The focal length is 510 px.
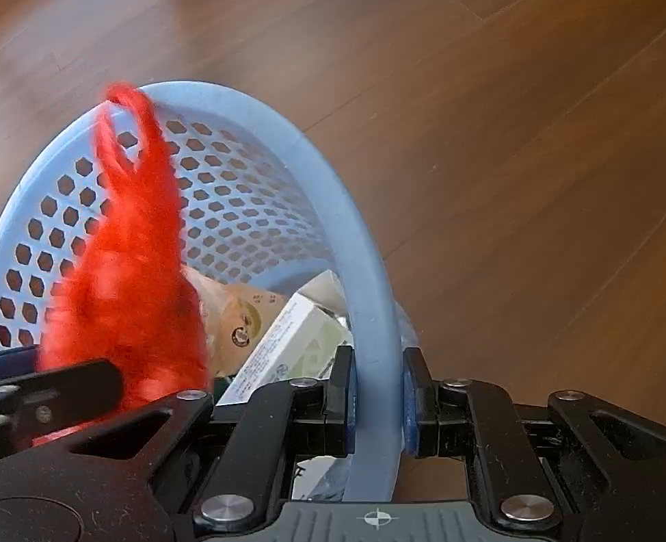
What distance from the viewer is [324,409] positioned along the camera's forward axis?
101 mm

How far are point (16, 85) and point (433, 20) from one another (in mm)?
541

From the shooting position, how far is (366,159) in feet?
1.45

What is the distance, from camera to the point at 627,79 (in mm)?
441

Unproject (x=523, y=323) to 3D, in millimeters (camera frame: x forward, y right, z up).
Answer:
(390, 153, -43)

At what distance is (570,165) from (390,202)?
0.17m

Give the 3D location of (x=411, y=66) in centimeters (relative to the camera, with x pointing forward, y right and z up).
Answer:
(47.3, 7.5, 20.4)

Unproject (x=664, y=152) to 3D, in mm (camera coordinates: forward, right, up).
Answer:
(409, 321, 115)

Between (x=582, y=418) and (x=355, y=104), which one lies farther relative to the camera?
(x=355, y=104)

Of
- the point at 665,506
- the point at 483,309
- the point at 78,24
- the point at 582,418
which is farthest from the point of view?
the point at 78,24

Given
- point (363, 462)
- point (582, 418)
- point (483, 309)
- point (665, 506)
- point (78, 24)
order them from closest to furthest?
point (665, 506) < point (582, 418) < point (363, 462) < point (483, 309) < point (78, 24)

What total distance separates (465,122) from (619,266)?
0.634 feet

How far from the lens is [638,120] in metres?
0.42

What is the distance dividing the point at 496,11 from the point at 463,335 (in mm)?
357

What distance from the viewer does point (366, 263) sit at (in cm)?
12.7

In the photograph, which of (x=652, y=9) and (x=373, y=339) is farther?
(x=652, y=9)

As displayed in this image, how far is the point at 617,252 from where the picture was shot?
39.0 centimetres

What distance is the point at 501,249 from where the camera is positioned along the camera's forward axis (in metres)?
0.41

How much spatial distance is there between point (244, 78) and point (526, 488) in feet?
1.64

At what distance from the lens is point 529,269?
401 mm

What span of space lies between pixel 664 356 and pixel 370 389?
354 mm

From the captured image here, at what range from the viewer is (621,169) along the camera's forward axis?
411 mm

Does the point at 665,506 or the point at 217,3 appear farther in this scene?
the point at 217,3
